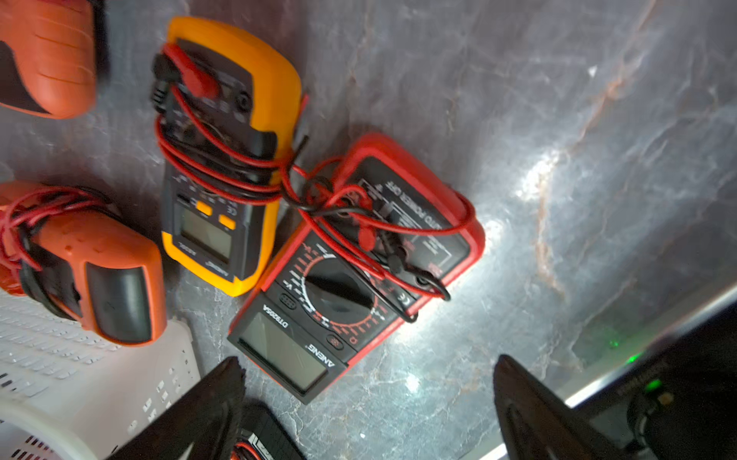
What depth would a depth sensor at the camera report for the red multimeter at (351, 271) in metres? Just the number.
0.153
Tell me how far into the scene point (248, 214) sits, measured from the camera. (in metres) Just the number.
0.147
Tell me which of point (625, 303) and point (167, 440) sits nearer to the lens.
point (167, 440)
